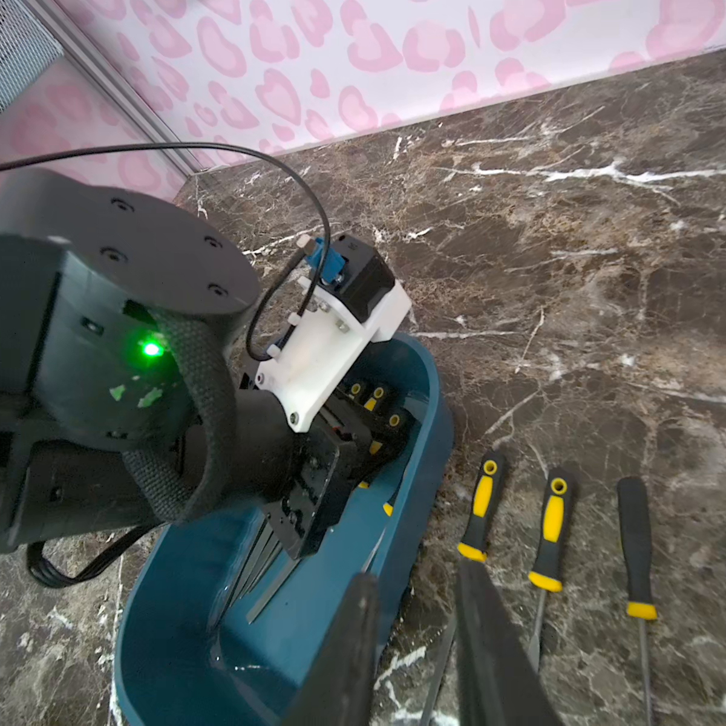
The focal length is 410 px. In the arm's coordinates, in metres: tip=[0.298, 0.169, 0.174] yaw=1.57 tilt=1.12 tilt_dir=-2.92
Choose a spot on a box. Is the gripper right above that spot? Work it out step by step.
Box: at (169, 604)
Going straight down, the gripper lands at: (533, 638)
Gap right in the image ≈ -0.232 m
Gap up in the image ≈ 0.020 m
Image right, in the arm's axes = (cos(yaw), sin(yaw)) = (cos(1.57), sin(1.57)) = (0.001, 1.000)
Image up, in the arm's axes = (-sin(yaw), cos(yaw)) = (-1.000, 0.001)
Move = gap right × image right + gap up × image up = -0.232 × (0.001, 1.000) + 0.020 × (-1.000, 0.001) = (-0.020, -0.232) m
New position = tip + move = (0.298, 0.169) + (-0.020, -0.232) = (0.278, -0.063) m
Distance to move = √((-0.020)² + (-0.232)²) = 0.233 m
Lined up (within 0.02 m)? 0.233 ≥ 0.02, so no
